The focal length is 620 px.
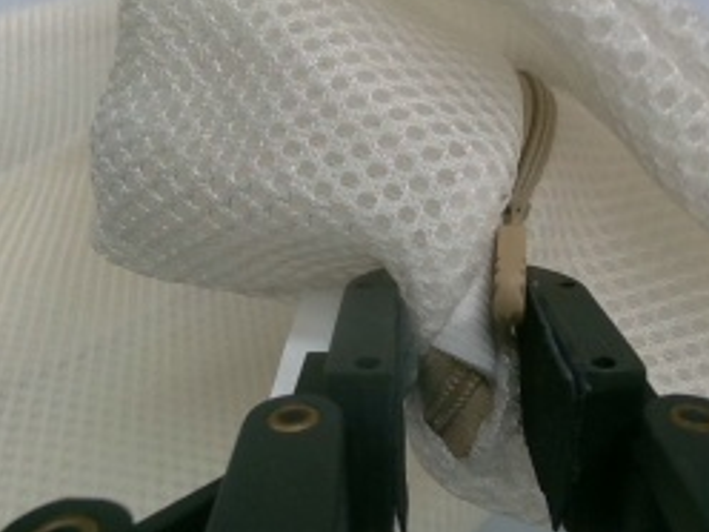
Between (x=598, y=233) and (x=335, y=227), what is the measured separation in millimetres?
74

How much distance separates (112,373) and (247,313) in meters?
0.047

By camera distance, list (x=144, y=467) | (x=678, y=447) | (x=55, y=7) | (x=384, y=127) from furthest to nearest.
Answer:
1. (x=55, y=7)
2. (x=144, y=467)
3. (x=384, y=127)
4. (x=678, y=447)

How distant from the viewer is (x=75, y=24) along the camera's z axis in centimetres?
26.3

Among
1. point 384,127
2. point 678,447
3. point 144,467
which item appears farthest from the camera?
point 144,467

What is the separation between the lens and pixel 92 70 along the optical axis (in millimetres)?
256

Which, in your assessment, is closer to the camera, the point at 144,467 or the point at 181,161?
the point at 181,161

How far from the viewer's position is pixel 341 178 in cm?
9.6

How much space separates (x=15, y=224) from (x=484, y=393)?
0.187 m

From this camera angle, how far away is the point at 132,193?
112mm

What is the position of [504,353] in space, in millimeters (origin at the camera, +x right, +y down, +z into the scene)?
(24, 14, 97)

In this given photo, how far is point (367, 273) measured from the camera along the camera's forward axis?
4.23 inches

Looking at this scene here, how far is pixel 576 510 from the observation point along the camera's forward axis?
0.076m

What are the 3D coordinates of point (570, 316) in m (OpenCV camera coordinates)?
(0.030, 0.007, 0.085)

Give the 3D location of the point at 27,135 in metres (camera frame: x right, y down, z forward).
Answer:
(-0.120, -0.048, 0.238)

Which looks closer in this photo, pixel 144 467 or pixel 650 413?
pixel 650 413

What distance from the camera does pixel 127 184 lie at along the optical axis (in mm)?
112

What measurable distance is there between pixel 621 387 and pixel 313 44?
0.068 metres

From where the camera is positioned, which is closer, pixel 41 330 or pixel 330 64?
pixel 330 64

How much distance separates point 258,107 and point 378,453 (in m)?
0.057

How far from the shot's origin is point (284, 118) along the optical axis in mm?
99

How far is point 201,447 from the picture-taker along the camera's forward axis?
0.197 metres
